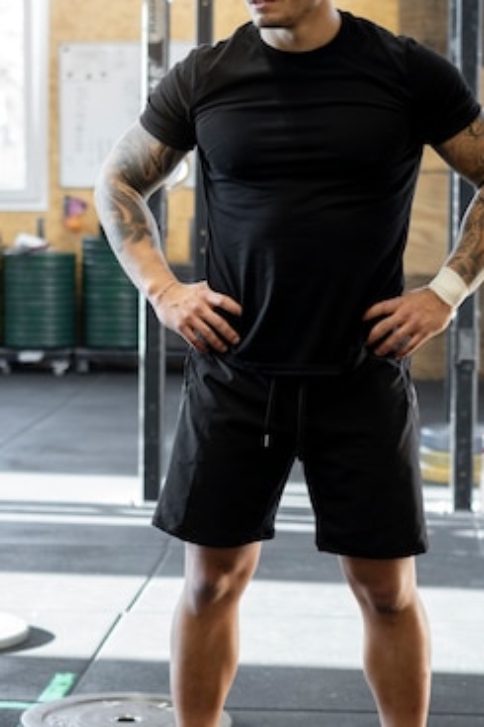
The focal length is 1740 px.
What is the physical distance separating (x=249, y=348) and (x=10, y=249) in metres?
7.09

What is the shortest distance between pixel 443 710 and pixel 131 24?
6.70 m

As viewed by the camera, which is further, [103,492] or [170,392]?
[170,392]

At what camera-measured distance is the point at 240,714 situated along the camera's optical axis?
3.26 m

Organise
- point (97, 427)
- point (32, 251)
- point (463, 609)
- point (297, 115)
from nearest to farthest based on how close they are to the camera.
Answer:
point (297, 115) → point (463, 609) → point (97, 427) → point (32, 251)

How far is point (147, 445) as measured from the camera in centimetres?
540

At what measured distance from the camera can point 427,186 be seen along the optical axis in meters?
9.21

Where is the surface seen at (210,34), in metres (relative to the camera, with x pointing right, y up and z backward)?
(-0.13, 1.36, -7.14)

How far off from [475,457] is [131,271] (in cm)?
369

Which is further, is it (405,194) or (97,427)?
(97,427)

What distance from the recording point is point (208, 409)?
246 centimetres

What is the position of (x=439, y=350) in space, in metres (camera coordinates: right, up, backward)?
(1.05, 0.07, -9.31)

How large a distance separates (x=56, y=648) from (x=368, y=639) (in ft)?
4.46

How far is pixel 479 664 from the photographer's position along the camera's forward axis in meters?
3.65

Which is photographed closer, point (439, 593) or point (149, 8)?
point (439, 593)

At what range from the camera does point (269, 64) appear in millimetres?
2405

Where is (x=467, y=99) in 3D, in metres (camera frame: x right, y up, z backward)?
(0.31, 0.37, -2.43)

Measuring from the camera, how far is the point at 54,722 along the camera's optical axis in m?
3.11

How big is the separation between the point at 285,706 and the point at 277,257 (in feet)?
3.99

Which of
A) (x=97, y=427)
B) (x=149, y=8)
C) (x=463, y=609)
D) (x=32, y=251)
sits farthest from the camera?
(x=32, y=251)

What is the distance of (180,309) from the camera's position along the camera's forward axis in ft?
7.87

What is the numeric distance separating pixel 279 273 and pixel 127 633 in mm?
1670

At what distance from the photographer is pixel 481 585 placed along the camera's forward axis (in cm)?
443
